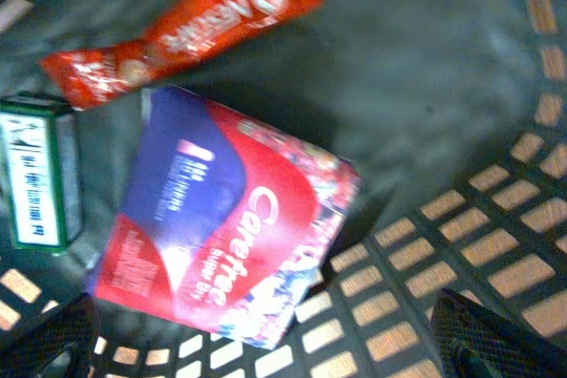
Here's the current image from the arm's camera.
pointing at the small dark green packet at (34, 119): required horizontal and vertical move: The gripper is lined up with the small dark green packet once it moves 130 millimetres to the left and 25 millimetres up.
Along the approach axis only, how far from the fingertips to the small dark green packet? The forward offset of the small dark green packet from the gripper's fingertips along the gripper's axis is 116 millimetres.
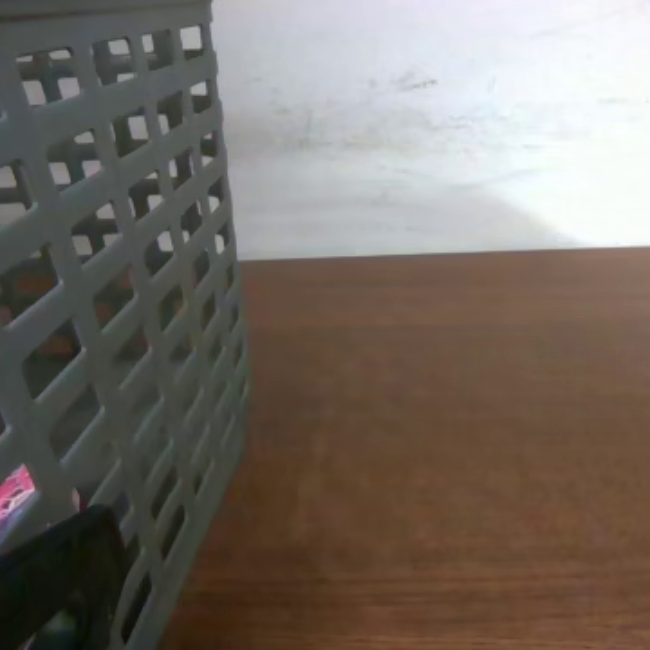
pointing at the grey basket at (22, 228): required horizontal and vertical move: The gripper is lined up with the grey basket once it moves 98 millimetres to the left and 30 millimetres up.
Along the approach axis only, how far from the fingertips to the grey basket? The forward offset of the grey basket from the gripper's fingertips along the gripper's axis is 71 millimetres.
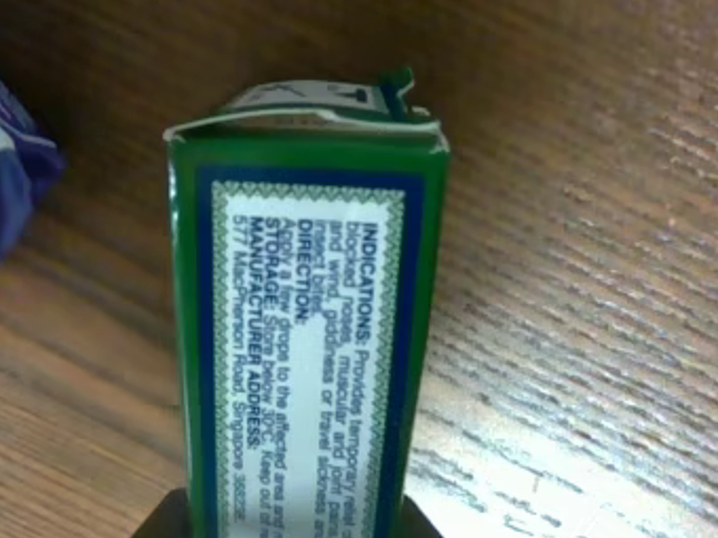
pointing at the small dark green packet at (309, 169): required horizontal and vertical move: The gripper is lined up with the small dark green packet at (309, 169) once it moves 2 millimetres to the right and 55 millimetres up.
